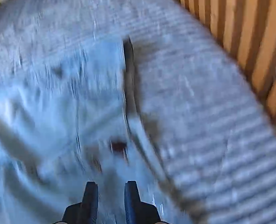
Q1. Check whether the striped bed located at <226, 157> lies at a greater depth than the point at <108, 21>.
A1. No.

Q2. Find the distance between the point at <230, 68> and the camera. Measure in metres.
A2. Maybe 0.358 m.

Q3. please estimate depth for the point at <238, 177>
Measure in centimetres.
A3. The point at <238, 177> sits about 25.3 cm away.

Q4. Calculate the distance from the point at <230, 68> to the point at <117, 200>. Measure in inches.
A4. Roughly 12.0 in.

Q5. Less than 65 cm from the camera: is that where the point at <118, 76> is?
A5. Yes.

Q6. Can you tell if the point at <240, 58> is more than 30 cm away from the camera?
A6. Yes.

